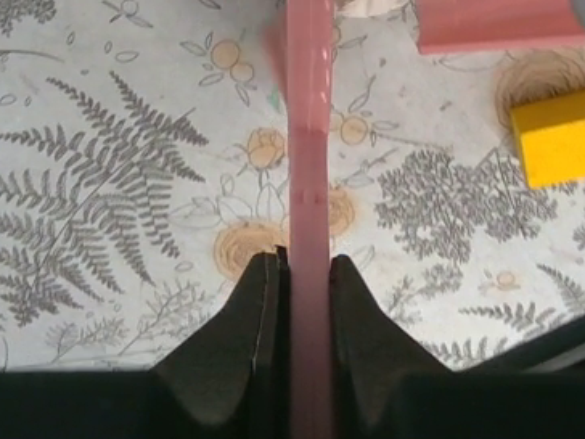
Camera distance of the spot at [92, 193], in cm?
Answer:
32.1
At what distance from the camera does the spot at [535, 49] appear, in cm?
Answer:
25.9
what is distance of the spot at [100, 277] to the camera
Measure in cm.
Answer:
34.7
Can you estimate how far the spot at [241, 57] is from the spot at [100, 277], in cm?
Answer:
13.9
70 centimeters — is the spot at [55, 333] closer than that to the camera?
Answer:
yes
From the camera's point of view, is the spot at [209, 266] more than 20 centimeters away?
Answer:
yes
